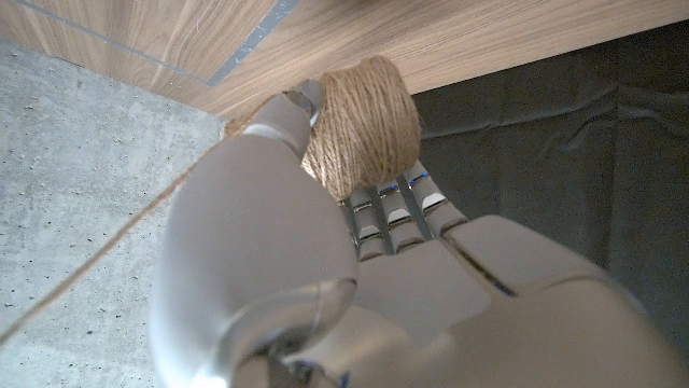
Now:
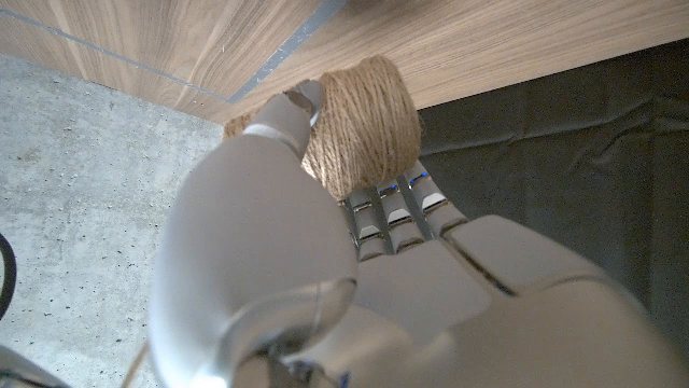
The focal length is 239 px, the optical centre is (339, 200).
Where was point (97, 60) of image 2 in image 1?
[60, 32]
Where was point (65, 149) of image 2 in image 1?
[26, 129]
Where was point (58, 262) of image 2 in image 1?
[20, 250]
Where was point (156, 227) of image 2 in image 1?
[131, 215]
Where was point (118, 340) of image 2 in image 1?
[90, 331]
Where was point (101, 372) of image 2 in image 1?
[71, 365]
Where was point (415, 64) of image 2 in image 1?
[396, 47]
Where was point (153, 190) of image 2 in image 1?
[127, 176]
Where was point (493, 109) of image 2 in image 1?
[472, 97]
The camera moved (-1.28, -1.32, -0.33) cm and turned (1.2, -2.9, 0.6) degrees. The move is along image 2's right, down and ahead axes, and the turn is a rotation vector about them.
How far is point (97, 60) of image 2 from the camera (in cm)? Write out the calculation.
In image 1: (60, 32)
Lens distortion: small, but non-square pixels can throw off triangulation
Estimated depth ≈ 46.9 cm
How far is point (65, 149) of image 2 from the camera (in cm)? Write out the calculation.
In image 1: (26, 129)
Lens distortion: small
With the camera's turn undone = (26, 129) rotated by (-1.2, 2.9, -0.6) degrees = (58, 142)
Parallax in x = 58 - 65 = -7 px, too small to triangulate
Estimated depth ≈ 56.0 cm
